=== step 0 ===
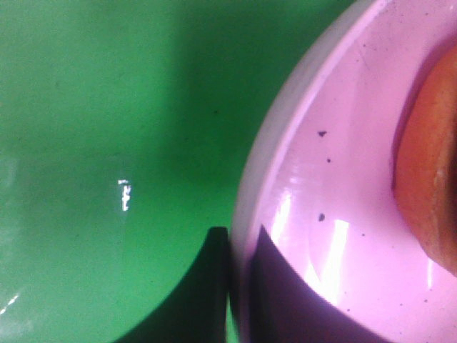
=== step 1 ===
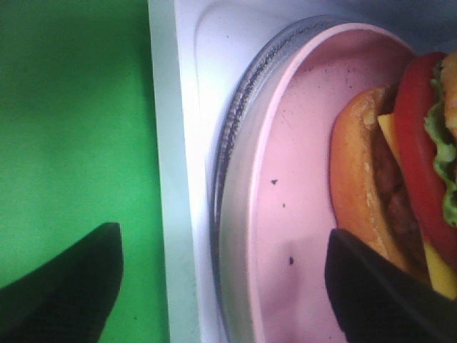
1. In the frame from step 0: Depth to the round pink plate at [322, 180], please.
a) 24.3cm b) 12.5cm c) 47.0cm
b) 12.5cm
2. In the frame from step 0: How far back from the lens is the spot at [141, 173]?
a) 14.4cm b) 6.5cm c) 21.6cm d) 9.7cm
a) 14.4cm
